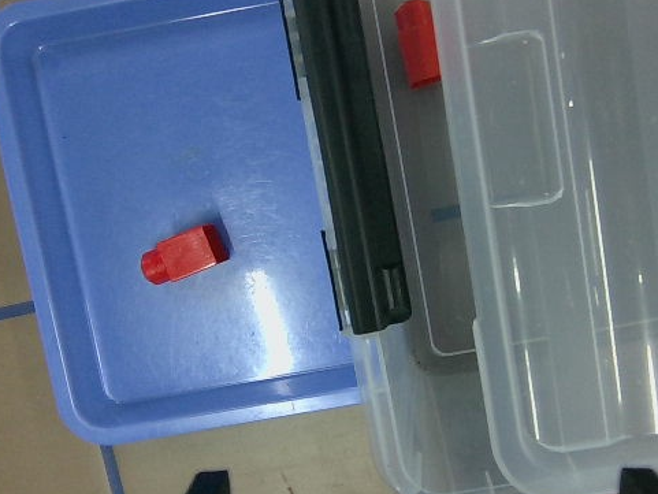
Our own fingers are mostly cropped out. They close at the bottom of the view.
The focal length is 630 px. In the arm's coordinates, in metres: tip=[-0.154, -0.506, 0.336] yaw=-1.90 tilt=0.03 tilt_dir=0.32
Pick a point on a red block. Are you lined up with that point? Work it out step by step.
Red block: at (194, 251)
Where the gripper would land: (402, 283)
Error right in the image ≈ -0.154 m
Error up in the image ≈ 0.030 m
Image right, in the arm's axes = (cos(yaw), sin(yaw)) = (cos(-1.90), sin(-1.90)) = (-0.323, -0.946)
Image up, in the arm's axes = (-sin(yaw), cos(yaw)) = (0.946, -0.323)
Move = error right × image right + error up × image up = -0.154 × (-0.323, -0.946) + 0.030 × (0.946, -0.323) = (0.078, 0.136) m
Goal = tip + move = (-0.154, -0.506) + (0.078, 0.136) = (-0.076, -0.370) m
Distance to move = √(0.078² + 0.136²) = 0.157 m
Lined up (within 0.02 m)? 0.157 ≥ 0.02, so no
